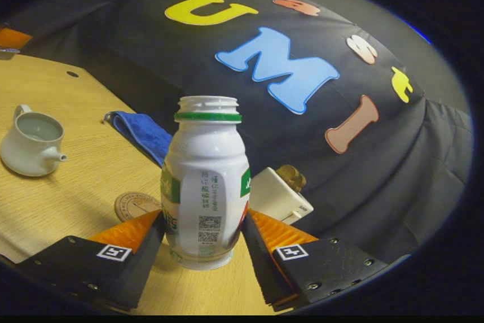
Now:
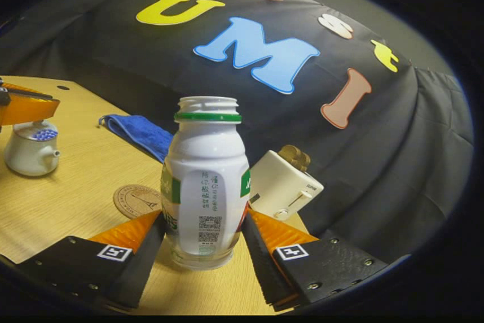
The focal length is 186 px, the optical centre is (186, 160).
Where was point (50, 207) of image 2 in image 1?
[49, 212]
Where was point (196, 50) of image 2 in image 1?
[217, 56]
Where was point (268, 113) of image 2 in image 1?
[276, 131]
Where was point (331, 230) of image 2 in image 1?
hidden
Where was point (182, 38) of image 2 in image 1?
[206, 41]
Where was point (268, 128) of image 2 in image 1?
[273, 146]
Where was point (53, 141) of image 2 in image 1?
[58, 141]
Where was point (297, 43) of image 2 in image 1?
[320, 62]
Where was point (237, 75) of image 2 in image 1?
[254, 88]
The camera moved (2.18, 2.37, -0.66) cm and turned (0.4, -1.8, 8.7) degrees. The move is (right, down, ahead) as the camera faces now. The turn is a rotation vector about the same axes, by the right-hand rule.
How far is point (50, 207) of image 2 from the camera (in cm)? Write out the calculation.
In image 1: (49, 212)
Lens distortion: too large to triangulate
Depth by eye ≈ 15.5 cm
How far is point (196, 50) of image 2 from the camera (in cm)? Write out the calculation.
In image 1: (217, 56)
Lens distortion: too large to triangulate
Depth by eye ≈ 52.2 cm
